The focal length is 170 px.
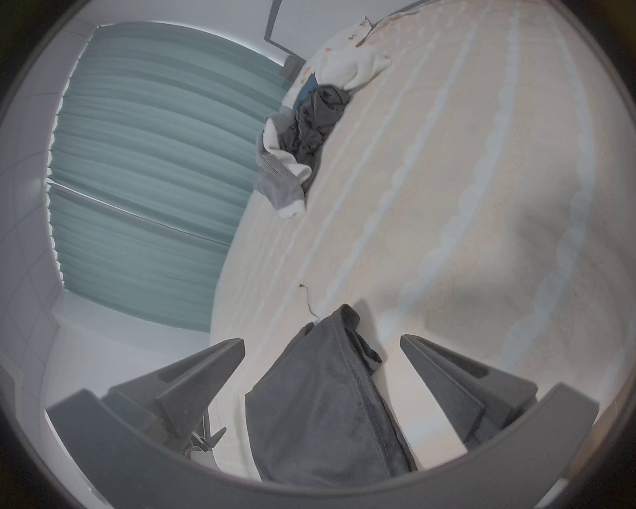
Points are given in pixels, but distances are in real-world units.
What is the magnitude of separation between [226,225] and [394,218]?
1.74 metres

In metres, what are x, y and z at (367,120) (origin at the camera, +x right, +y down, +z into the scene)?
(0.080, -0.217, 0.229)

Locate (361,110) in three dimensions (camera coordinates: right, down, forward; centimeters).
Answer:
(8.0, -26.3, 25.3)

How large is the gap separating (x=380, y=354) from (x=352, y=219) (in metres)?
0.14

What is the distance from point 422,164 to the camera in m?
0.14

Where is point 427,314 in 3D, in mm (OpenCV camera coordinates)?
(77, 42, 105)

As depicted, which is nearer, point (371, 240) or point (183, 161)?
point (371, 240)

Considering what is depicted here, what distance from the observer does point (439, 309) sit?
0.10 meters

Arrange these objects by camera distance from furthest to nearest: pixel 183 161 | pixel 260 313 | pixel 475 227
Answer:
1. pixel 183 161
2. pixel 260 313
3. pixel 475 227

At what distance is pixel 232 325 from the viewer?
1.818ft

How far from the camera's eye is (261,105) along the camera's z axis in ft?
3.60

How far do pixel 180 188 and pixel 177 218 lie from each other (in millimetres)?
290

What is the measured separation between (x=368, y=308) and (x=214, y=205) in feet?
5.56

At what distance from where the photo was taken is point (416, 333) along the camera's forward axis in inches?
4.19

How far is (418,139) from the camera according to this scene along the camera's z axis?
14.3 cm

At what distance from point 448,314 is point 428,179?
0.366 feet

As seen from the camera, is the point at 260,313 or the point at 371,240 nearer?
the point at 371,240

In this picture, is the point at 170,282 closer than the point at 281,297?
No

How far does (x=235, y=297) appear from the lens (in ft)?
2.01

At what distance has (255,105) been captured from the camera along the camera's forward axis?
3.552 ft

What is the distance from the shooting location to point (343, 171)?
0.796 ft

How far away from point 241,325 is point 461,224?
0.53 meters

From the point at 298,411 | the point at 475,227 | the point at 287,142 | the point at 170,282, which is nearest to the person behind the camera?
the point at 475,227
